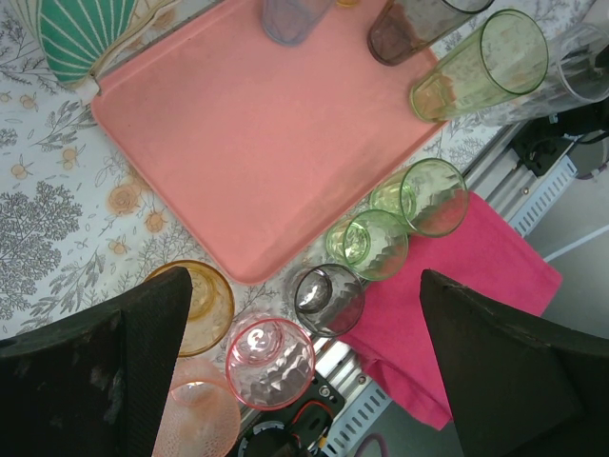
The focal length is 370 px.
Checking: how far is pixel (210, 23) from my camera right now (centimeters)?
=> around 41.2 cm
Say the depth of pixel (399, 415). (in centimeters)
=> around 47.2 cm
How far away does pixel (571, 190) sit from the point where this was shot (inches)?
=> around 22.0 in
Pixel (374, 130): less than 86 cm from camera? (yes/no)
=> yes
